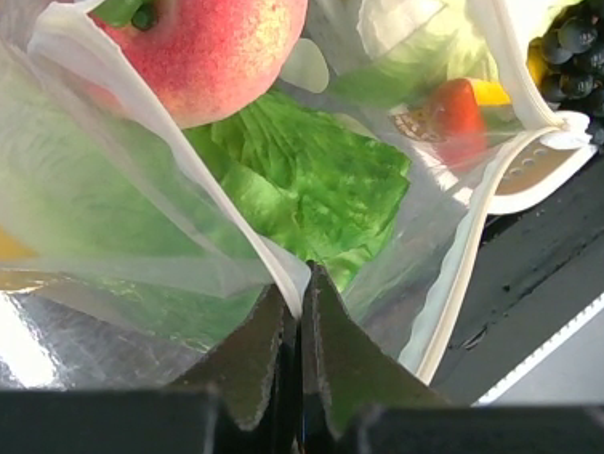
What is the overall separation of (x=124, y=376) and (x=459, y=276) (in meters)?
0.263

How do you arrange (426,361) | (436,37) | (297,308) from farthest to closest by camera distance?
(436,37)
(426,361)
(297,308)

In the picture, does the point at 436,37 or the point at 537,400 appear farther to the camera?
the point at 537,400

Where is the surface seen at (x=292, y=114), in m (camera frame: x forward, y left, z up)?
(0.211, 0.003, 0.038)

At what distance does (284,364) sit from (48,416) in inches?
2.30

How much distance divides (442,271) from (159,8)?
0.104 m

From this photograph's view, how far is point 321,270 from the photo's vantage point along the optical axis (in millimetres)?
147

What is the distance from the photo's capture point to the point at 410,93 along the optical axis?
281mm

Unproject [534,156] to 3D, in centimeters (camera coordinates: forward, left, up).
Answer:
(39.9, -14.9, 4.5)

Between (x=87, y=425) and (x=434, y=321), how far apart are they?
0.455 ft

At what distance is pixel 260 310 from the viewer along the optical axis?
0.115 m

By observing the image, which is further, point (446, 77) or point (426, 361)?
point (446, 77)

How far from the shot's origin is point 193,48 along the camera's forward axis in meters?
0.155

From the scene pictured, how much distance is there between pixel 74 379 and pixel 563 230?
1.284ft

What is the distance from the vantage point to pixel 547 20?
296 mm

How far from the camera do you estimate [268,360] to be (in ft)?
0.302

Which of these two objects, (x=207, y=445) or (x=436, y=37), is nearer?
(x=207, y=445)

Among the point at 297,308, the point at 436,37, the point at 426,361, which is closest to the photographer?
the point at 297,308

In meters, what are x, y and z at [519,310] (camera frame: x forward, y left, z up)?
(0.512, -0.177, -0.068)

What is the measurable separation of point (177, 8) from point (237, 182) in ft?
0.197

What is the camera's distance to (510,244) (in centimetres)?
49.7

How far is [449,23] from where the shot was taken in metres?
0.268

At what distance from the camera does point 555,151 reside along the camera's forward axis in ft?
1.299
